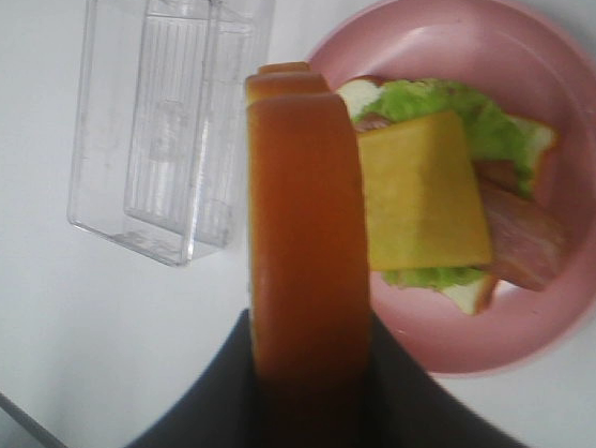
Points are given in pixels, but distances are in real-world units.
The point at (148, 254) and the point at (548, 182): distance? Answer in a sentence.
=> It's about 26.2 cm.
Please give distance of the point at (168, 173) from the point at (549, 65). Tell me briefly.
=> roughly 29.0 cm
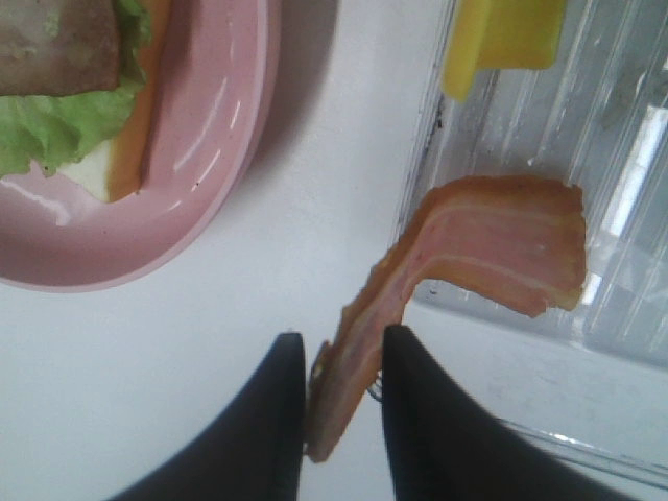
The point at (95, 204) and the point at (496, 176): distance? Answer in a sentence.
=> It's about 15.5 cm.
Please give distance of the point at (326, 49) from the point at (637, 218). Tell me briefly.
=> roughly 11.5 cm
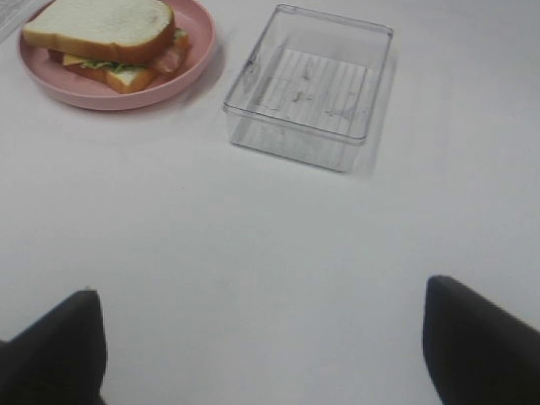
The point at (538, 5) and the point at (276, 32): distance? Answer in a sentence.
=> It's about 37.1 cm.
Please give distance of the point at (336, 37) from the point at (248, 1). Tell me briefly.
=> roughly 14.3 cm
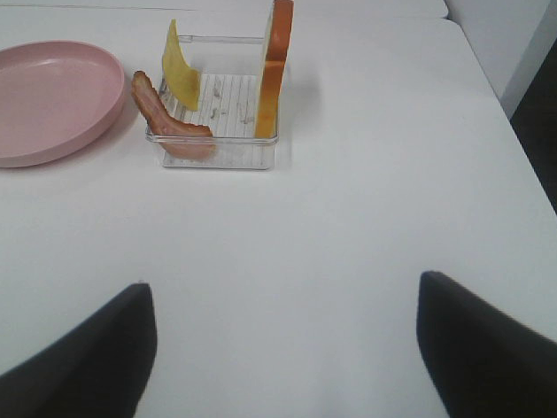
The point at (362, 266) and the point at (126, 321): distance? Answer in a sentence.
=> It's about 32.2 cm.
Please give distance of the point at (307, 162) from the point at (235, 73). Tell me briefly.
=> roughly 18.3 cm
